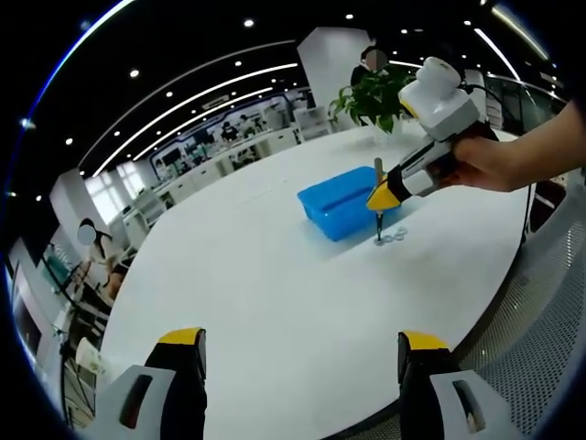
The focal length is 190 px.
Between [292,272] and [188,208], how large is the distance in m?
0.720

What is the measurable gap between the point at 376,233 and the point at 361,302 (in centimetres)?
12.6

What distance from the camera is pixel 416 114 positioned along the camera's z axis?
134 mm

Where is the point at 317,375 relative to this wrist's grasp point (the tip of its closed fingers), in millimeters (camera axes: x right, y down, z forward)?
(9, 74, 38)

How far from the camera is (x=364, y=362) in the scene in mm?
150

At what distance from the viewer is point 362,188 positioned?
0.394 metres

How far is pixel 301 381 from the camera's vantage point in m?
0.151

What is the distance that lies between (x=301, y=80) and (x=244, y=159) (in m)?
3.021

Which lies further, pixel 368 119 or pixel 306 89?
pixel 306 89

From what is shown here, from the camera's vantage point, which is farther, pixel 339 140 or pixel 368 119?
pixel 339 140

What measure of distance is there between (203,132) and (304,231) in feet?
18.313

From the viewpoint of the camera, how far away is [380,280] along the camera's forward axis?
0.220 meters

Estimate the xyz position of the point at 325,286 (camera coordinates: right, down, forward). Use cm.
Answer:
(2.7, 6.1, 24.0)

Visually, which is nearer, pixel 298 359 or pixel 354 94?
pixel 298 359

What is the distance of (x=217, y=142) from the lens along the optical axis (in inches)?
176.36

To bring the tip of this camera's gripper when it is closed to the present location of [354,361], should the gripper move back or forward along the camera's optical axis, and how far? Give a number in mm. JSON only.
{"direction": "forward", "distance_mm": 39}

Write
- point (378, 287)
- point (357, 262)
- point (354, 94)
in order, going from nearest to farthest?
1. point (378, 287)
2. point (357, 262)
3. point (354, 94)

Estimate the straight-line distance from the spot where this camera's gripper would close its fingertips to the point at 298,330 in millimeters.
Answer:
96

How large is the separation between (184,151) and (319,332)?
5795 mm

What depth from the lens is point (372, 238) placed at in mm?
281

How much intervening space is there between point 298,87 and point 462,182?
6.001m

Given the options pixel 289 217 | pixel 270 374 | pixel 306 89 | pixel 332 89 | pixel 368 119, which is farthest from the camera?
pixel 306 89

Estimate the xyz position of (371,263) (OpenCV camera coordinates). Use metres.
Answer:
(0.089, 0.034, 0.245)

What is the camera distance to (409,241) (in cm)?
25.1

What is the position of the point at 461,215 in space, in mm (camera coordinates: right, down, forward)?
(273, -39, 251)

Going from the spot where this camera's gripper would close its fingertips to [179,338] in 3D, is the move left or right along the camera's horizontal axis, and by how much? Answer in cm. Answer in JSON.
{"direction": "left", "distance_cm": 6.9}

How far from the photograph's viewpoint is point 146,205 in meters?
2.090
